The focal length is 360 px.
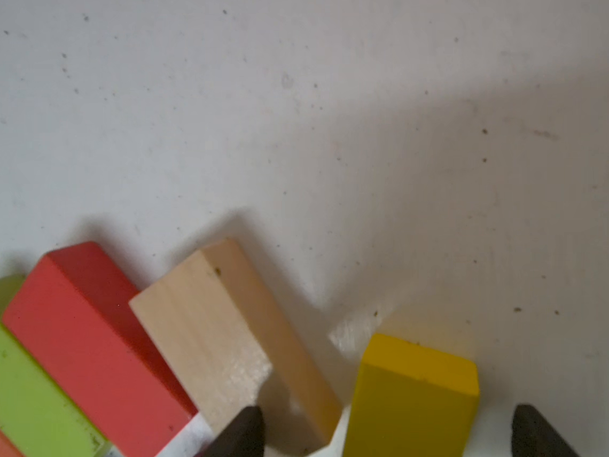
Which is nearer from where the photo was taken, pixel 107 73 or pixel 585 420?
pixel 585 420

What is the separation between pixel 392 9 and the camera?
0.284 ft

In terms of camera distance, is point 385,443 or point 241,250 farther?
point 241,250

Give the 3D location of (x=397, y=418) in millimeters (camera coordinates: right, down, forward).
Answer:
(24, 44, 87)

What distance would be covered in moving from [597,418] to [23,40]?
7.62 inches

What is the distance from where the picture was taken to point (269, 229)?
10.8cm

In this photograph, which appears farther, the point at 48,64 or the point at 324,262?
the point at 48,64

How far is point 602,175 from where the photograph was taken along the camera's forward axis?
2.93 inches

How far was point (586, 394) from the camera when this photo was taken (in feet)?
0.274

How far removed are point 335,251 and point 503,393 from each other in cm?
6.0

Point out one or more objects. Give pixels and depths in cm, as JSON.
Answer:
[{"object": "yellow block", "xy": [404, 443], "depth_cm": 8.7}]

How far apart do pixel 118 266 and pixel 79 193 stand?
24 mm

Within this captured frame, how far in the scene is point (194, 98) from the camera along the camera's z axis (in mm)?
109

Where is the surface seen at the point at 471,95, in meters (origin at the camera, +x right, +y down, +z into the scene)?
(0.042, -0.031, 0.082)

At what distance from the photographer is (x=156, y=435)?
12.0 centimetres

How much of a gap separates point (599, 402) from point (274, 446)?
0.295ft

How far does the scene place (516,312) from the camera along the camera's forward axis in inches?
3.41

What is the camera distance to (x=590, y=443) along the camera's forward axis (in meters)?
0.085
